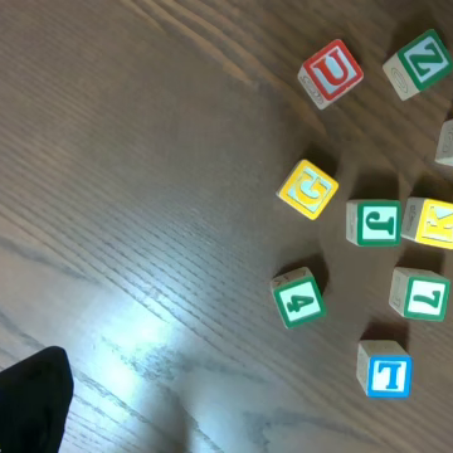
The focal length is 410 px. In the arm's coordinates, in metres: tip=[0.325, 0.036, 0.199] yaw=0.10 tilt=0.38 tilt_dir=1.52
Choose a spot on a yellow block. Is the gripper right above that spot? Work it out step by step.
Yellow block: at (308, 188)
Where the gripper would land: (248, 251)
Gap right in the image ≈ 0.039 m
Gap up in the image ≈ 0.046 m
Image right, in the arm's axes = (cos(yaw), sin(yaw)) = (cos(0.10), sin(0.10)) = (0.995, 0.100)
Image up, in the arm's axes = (-sin(yaw), cos(yaw)) = (-0.100, 0.995)
Move = gap right · image right + gap up · image up = 0.039 · (0.995, 0.100) + 0.046 · (-0.100, 0.995) = (0.034, 0.050) m
Target = tip + move = (0.325, 0.036) + (0.034, 0.050) = (0.359, 0.086) m
Distance to move = √(0.034² + 0.050²) = 0.060 m
Lined up (within 0.02 m)? 0.060 ≥ 0.02, so no
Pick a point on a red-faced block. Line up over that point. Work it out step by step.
Red-faced block: at (331, 73)
Where the gripper would land: (248, 251)
Gap right in the image ≈ 0.052 m
Gap up in the image ≈ 0.119 m
Image right, in the arm's axes = (cos(yaw), sin(yaw)) = (cos(0.10), sin(0.10)) = (0.995, 0.100)
Image up, in the arm's axes = (-sin(yaw), cos(yaw)) = (-0.100, 0.995)
Move = gap right · image right + gap up · image up = 0.052 · (0.995, 0.100) + 0.119 · (-0.100, 0.995) = (0.040, 0.124) m
Target = tip + move = (0.325, 0.036) + (0.040, 0.124) = (0.365, 0.160) m
Distance to move = √(0.040² + 0.124²) = 0.130 m
Lined up to begin with (within 0.02 m)? 0.130 ≥ 0.02, so no
